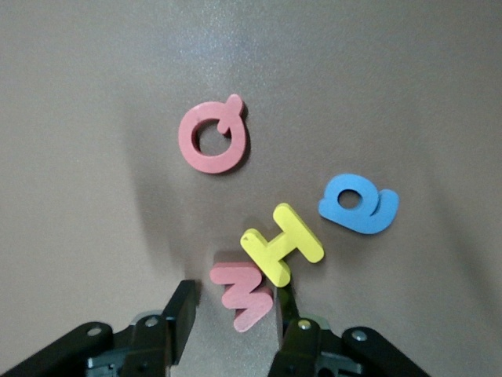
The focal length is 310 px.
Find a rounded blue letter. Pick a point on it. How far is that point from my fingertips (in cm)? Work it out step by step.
Where the fingertips would meet: pixel (234, 307), depth ≈ 16.4 cm
Rounded blue letter: pixel (359, 204), depth ≈ 14.2 cm
Ahead = object depth - fingertip depth = 14.2 - 16.4 = -2.2 cm
Right of the fingertips ≈ 6.0 cm
Down from the fingertips ≈ -5.6 cm
Distance = sqrt(ahead^2 + right^2 + down^2) = sqrt((-2.2)^2 + 6.0^2 + (-5.6)^2) = 8.5 cm
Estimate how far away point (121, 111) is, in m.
0.152
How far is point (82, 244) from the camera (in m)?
0.164
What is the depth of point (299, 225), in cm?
14.3
